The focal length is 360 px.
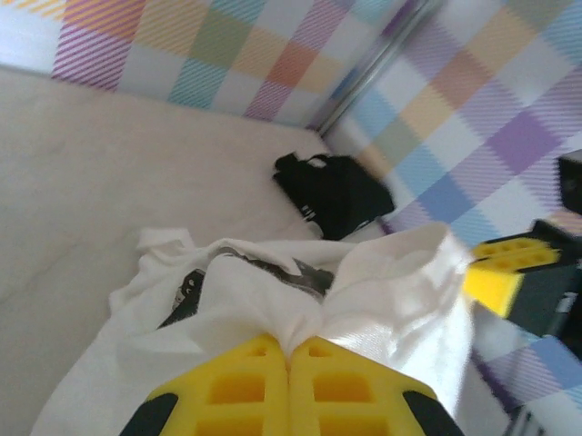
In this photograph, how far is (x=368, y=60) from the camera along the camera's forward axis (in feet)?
2.613

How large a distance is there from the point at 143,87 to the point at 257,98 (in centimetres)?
23.4

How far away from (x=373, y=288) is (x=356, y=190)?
53.9 cm

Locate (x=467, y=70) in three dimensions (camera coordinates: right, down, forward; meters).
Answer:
(0.359, -0.294, 0.697)

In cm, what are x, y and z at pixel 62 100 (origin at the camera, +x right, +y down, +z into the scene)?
(-29.4, -15.7, 46.5)

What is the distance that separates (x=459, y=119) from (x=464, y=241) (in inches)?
9.72

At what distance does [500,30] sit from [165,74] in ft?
1.999

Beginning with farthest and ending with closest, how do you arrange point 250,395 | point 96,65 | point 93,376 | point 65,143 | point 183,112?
point 183,112
point 96,65
point 65,143
point 93,376
point 250,395

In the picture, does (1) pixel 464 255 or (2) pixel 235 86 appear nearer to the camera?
(1) pixel 464 255

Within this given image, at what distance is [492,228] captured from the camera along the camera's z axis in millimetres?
688

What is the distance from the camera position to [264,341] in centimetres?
8.4

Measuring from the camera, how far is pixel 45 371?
28.1 cm

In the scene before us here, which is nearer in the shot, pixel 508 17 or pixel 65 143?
pixel 65 143

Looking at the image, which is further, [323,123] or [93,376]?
[323,123]

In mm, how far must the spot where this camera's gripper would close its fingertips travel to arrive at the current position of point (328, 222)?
524

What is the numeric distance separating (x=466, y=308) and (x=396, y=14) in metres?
0.693

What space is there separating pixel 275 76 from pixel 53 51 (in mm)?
376

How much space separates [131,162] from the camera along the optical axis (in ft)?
1.541

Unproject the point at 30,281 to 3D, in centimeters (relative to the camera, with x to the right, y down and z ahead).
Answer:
(-22.7, 5.5, 31.4)

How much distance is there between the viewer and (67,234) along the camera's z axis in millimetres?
360

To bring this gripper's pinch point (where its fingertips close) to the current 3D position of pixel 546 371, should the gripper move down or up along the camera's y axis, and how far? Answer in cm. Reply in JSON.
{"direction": "down", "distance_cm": 24.2}

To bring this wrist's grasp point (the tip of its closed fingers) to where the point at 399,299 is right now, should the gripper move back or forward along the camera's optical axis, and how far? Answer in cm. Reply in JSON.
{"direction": "forward", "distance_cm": 7.2}

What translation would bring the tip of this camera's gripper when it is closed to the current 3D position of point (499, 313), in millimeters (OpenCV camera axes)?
(141, 28, 141)

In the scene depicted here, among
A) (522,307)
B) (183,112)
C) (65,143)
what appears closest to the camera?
(522,307)

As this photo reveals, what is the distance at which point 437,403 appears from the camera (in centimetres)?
6.0

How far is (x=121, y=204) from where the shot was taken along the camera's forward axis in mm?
420

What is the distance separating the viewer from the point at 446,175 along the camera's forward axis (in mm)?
739
